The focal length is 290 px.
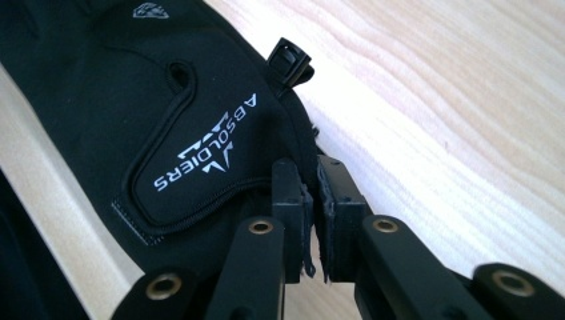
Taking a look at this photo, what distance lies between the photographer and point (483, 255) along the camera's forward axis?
16.3 cm

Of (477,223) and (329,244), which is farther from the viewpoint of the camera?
(477,223)

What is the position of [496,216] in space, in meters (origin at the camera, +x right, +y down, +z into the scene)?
(0.126, 0.034, 0.170)

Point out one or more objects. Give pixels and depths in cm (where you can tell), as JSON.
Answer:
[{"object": "small plastic clip", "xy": [291, 64]}, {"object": "printed logo", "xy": [203, 150], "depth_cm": 9.0}]

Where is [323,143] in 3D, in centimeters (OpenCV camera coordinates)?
(2.6, -1.0, 18.4)

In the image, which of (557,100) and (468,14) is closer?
(557,100)

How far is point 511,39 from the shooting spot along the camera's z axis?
0.673 feet

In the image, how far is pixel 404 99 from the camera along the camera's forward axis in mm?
192

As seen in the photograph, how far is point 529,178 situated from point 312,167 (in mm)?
166

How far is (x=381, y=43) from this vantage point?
206 millimetres

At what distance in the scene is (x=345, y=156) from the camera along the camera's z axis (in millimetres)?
181

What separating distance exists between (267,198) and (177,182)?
0.093 feet

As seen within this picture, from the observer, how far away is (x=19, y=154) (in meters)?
0.185

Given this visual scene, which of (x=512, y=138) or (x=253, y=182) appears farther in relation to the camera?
(x=512, y=138)

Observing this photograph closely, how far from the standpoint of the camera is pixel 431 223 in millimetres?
168

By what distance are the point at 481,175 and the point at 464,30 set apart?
109 millimetres

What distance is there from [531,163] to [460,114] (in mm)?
51

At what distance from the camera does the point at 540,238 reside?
0.166 meters
